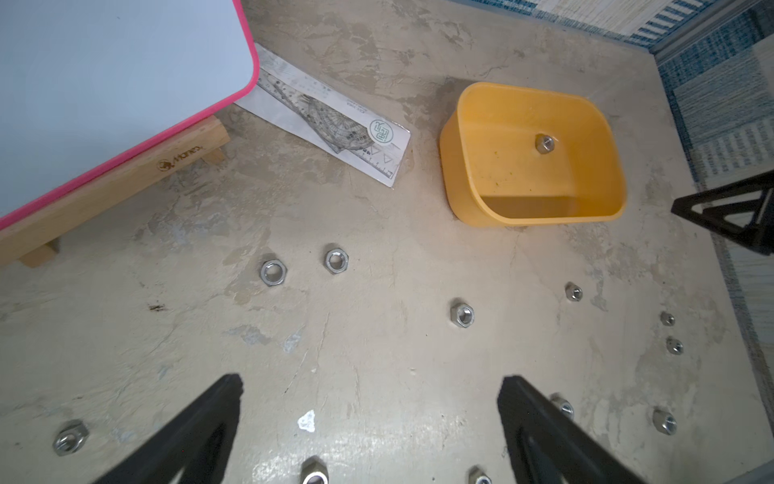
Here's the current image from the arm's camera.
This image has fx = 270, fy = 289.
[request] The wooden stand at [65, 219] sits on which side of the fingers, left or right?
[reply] It's left for the wooden stand at [65, 219].
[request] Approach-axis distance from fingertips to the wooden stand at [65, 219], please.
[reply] About 0.115 metres, forward only.
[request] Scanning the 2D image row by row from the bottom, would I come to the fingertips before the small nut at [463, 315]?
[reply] Yes.
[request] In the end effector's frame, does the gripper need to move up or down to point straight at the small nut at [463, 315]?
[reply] Go down.
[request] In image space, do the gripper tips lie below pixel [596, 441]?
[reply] No.
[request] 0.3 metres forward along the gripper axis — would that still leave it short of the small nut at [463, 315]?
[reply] No.
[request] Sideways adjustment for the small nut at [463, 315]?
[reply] 0.103 metres right or so.
